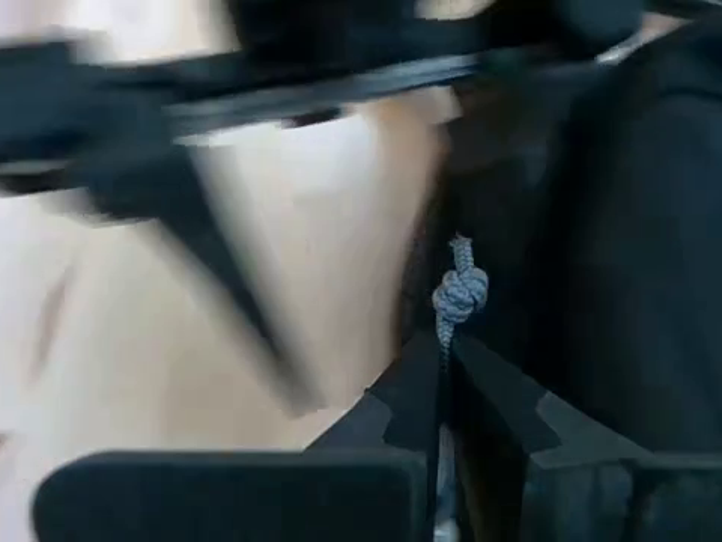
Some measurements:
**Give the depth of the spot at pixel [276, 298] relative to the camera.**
22.1 cm.

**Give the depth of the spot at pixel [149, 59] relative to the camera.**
28.1 cm.

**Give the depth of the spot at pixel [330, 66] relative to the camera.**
13.1 cm.

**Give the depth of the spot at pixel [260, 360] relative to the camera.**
20.6 cm.

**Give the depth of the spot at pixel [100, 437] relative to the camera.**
18.2 cm.

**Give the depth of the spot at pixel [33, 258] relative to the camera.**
21.1 cm.

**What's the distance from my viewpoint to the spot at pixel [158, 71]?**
11.5 cm.

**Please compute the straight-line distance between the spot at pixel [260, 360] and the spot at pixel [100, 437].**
6.2 cm.

